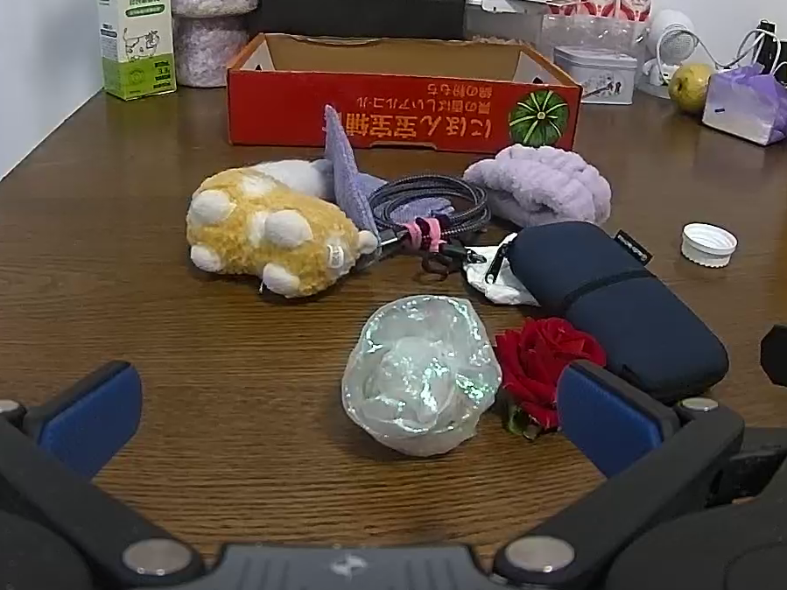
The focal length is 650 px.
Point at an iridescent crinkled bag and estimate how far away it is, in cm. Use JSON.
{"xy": [420, 380], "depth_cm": 23.0}
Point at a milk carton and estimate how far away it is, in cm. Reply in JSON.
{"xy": [133, 8], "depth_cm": 71.7}
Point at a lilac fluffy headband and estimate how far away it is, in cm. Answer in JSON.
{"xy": [538, 185], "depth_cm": 41.5}
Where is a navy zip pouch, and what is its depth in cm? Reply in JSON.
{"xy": [617, 314], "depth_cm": 29.8}
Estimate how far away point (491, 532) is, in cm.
21.4
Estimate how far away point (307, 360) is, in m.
0.311
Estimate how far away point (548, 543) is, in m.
0.062
